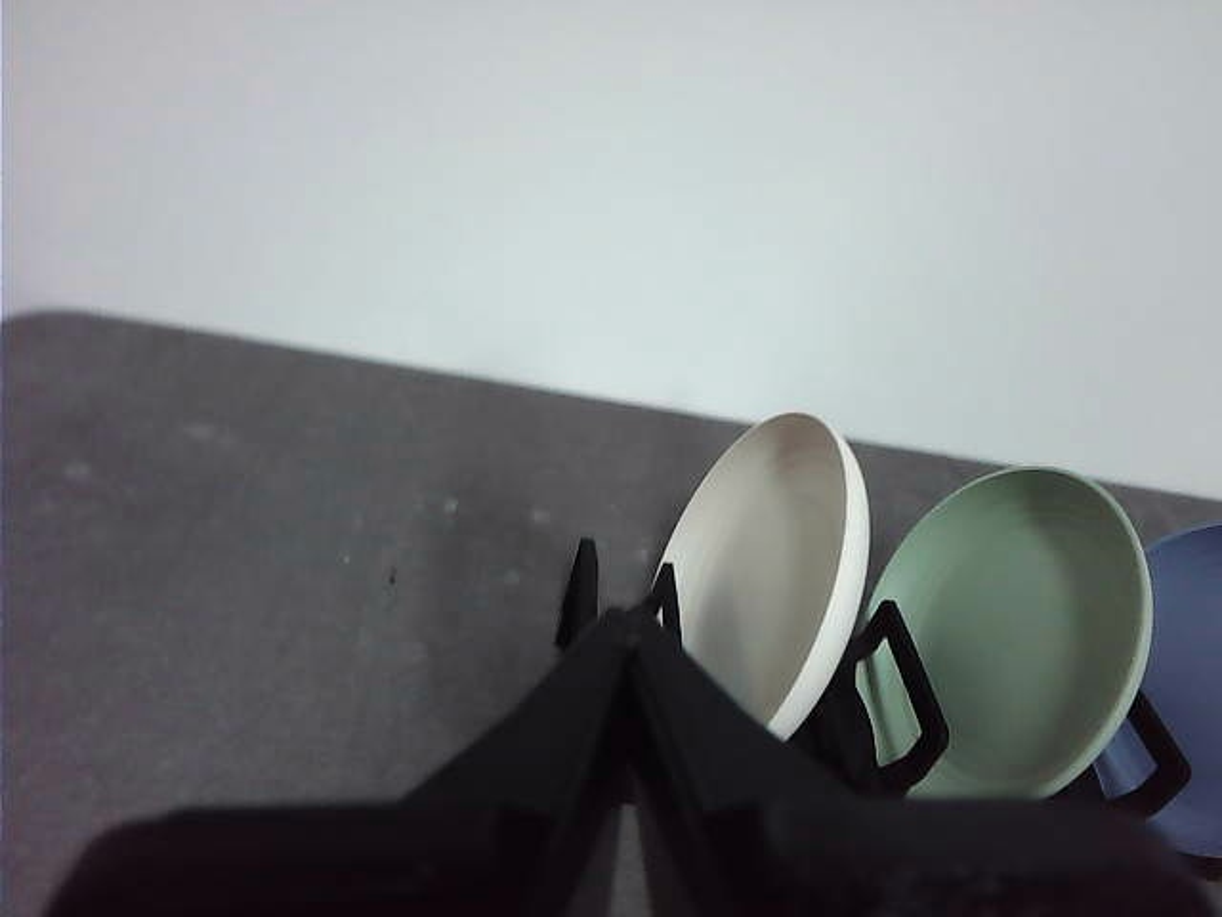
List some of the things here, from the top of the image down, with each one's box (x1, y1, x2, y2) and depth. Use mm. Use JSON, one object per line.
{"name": "white plate", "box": [663, 413, 869, 737], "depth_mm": 485}
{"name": "green plate", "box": [857, 468, 1151, 797], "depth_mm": 489}

